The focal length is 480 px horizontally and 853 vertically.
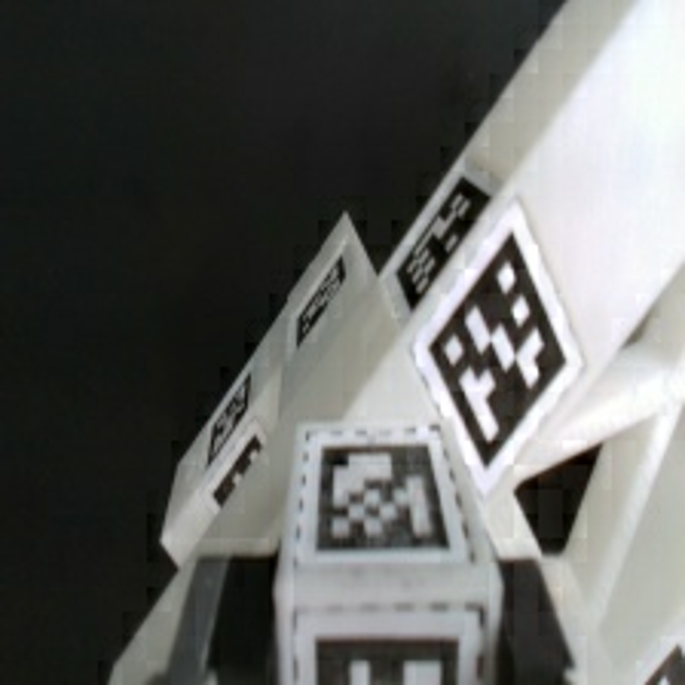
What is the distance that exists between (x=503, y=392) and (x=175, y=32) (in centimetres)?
13.8

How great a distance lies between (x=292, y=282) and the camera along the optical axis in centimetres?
19.4

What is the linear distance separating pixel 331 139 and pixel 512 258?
3.92 inches

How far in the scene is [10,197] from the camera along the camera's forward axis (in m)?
0.181

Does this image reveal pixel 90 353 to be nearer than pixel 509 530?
No

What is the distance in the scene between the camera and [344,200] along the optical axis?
189mm

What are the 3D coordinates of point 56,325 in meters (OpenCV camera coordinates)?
(-0.114, -0.002, 0.190)

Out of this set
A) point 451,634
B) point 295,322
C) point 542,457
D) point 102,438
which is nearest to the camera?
point 451,634

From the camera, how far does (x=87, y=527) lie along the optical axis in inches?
8.12

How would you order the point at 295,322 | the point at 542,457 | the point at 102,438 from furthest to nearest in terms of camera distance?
the point at 102,438 > the point at 295,322 > the point at 542,457

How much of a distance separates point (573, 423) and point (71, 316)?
17.9cm

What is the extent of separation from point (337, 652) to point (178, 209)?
0.146 m

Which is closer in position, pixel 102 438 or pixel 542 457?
pixel 542 457

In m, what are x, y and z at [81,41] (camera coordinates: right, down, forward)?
(-0.096, -0.060, 0.174)

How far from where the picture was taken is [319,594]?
0.063 metres

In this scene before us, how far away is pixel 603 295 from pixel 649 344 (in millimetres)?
23

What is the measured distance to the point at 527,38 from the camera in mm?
182

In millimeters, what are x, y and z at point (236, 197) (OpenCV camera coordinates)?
(-43, -30, 186)

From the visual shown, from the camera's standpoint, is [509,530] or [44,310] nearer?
[509,530]

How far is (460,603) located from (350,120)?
137mm

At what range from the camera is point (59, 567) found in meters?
0.208

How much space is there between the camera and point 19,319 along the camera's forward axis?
189 mm

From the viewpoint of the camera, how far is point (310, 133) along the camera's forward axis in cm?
18.3
